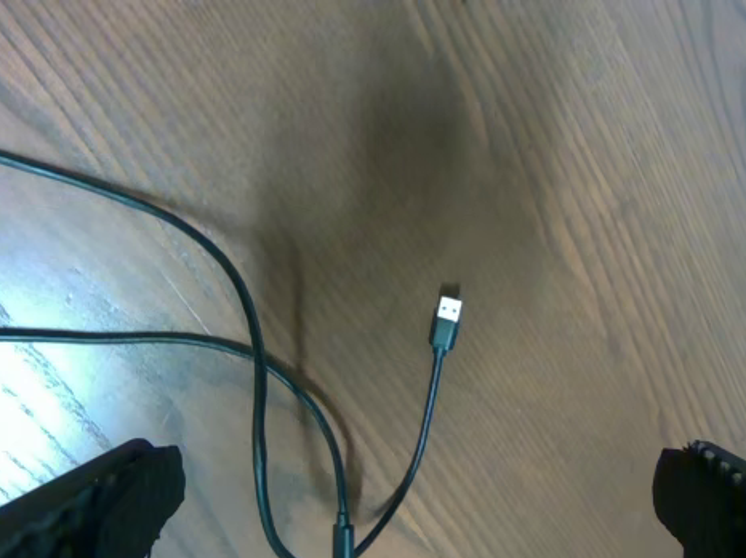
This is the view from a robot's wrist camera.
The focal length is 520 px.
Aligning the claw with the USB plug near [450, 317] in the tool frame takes 0.016 m to the right and 0.074 m down.
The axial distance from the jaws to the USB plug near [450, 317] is 0.190 m.
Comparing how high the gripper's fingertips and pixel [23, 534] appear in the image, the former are higher.
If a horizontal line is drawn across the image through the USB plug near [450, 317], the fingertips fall below it.
